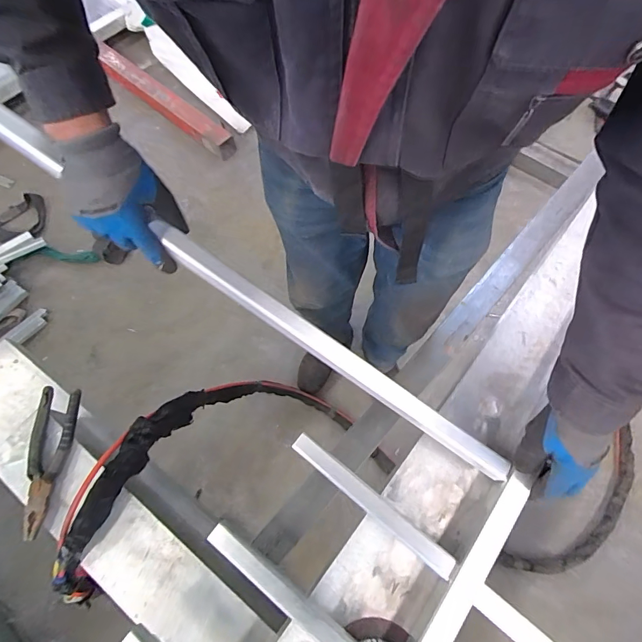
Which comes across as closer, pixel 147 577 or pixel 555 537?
pixel 147 577

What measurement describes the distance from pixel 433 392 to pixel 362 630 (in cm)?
40.7

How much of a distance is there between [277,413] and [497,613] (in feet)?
2.868

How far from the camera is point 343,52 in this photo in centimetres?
21.3

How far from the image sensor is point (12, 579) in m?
1.148

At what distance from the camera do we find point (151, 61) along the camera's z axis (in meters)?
1.842

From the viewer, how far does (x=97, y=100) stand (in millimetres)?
413

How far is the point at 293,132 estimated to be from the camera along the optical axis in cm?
29.1

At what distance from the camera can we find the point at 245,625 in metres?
0.518

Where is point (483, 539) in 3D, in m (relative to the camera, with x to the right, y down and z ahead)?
(0.190, 0.256, 0.473)

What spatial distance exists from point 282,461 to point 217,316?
19.88 inches

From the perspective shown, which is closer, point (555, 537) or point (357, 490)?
point (357, 490)

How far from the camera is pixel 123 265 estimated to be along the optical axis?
4.848 ft

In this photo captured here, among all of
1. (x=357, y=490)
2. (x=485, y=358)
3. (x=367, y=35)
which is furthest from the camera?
(x=485, y=358)

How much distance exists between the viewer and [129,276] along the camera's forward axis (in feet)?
4.786

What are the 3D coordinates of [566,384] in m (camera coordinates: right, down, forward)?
(0.261, 0.067, 0.428)

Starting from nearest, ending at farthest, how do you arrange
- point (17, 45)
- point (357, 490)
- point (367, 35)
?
point (367, 35), point (17, 45), point (357, 490)

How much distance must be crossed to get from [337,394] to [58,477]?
0.808m

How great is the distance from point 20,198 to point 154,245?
5.475ft

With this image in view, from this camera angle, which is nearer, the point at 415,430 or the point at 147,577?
the point at 147,577

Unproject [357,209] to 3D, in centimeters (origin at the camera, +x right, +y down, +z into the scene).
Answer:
(4.1, -12.6, 45.6)

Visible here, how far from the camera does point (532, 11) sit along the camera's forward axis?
0.184 metres

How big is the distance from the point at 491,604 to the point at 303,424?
2.724 ft
